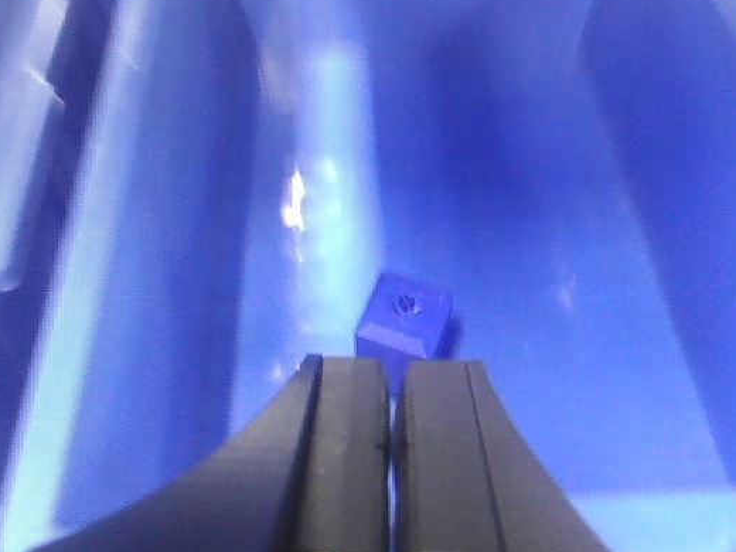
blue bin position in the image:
<152, 288>
